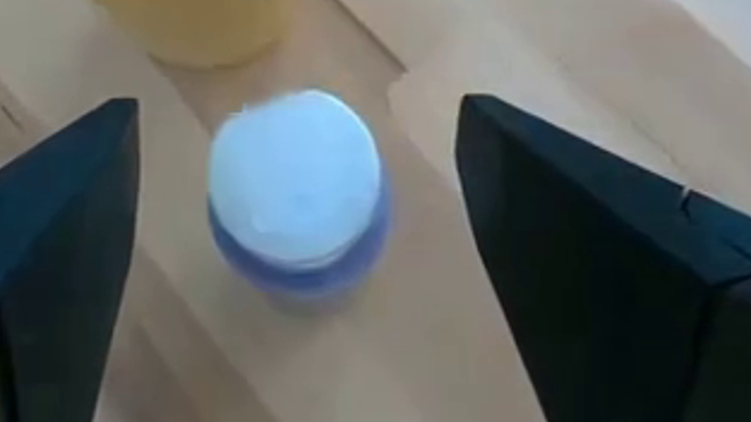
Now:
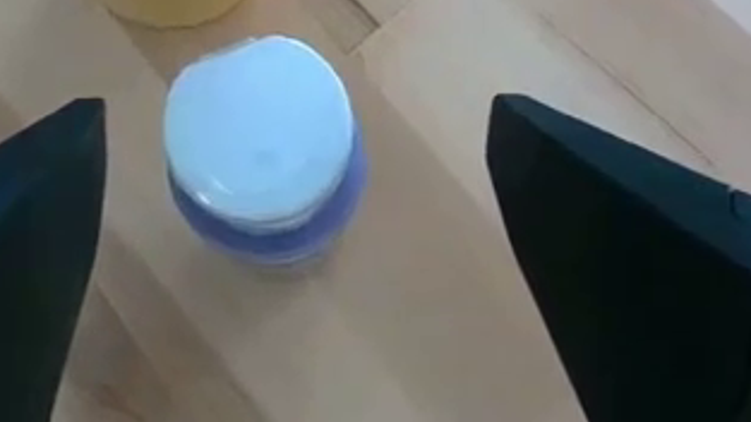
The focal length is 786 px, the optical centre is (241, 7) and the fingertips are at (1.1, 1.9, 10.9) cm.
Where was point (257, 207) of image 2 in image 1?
[292, 247]
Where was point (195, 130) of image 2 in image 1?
[237, 177]
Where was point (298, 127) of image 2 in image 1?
[331, 175]
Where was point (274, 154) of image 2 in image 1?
[309, 197]
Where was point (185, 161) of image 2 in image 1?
[227, 204]
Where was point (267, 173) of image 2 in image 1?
[302, 215]
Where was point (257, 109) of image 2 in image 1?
[294, 157]
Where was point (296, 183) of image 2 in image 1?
[327, 226]
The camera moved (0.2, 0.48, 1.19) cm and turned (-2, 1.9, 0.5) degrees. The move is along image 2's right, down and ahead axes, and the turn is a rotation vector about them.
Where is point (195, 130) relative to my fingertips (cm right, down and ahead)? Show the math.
Same point in image 1: (237, 177)
Lens distortion: small
Corrected for the turn = (237, 177) rotated by (2, -1.9, -0.5) degrees = (212, 149)
Parallax in y = 149 - 130 = 19 px
Pixels from centre = 149 - 7 = 142 px
Depth = (focal length * move down - pixels from centre * move ahead) / parallax = (786 * 0.48 - 142 * 1.19) / 19 = (377.28 - 168.98) / 19 = 208.3 / 19 = 11.0 cm
Right of the camera = (x - centre x) * depth / focal length = (195 - 241) * 11.0 / 786 = -0.6 cm
Down from the camera = (y - centre y) * depth / focal length = (130 - 7) * 11.0 / 786 = 1.7 cm
From the fingertips = (right, down, depth) - fingertips = (-0.6, 1.7, 11.0) - (1.1, 1.9, 10.9) = (-1.7, -0.2, 0.1) cm
Between the fingers? yes
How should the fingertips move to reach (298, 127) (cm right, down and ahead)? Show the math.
Same point in image 1: (331, 175)
Lens distortion: small, but the point shifts too little to triangulate reliably
Depth: about 10.9 cm
Right of the camera = (x - centre x) * depth / focal length = (298 - 241) * 10.9 / 786 = 0.8 cm
Down from the camera = (y - centre y) * depth / focal length = (127 - 7) * 10.9 / 786 = 1.7 cm
From the fingertips = (right, down, depth) - fingertips = (0.8, 1.7, 10.9) - (1.1, 1.9, 10.9) = (-0.3, -0.2, 0.0) cm
Between the fingers? yes
